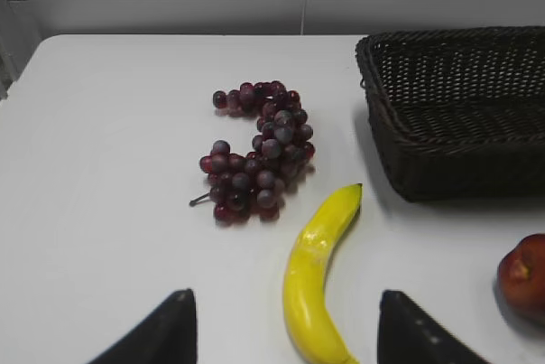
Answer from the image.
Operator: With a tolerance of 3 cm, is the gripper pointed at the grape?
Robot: No
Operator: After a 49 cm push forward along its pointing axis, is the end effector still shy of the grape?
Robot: No
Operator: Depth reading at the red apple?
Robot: ~35 cm
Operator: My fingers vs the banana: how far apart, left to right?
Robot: 3 cm right
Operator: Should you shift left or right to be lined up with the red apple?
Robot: Right
